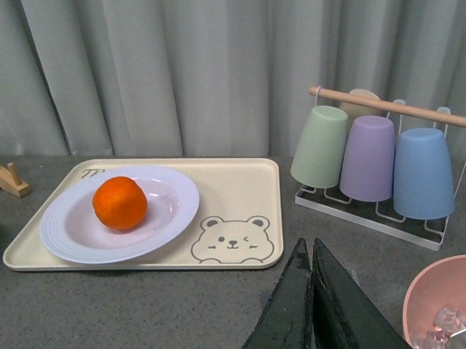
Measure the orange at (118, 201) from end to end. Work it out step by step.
Actual size ≈ 7.7 cm
Edge pixels: (101, 185), (139, 222)
Size in the image = √((139 − 101)² + (222 − 185)²) = 53 px
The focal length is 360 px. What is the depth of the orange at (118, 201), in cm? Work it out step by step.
Depth = focal length × actual size / size in the image = 360 × 7.7 / 53 = 52.3 cm
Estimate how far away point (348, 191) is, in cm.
52.6
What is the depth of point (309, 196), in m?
0.613
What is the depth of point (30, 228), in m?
0.542
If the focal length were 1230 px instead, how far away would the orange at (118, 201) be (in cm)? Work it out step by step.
Depth = focal length × actual size / size in the image = 1230 × 7.7 / 53 = 178.7 cm
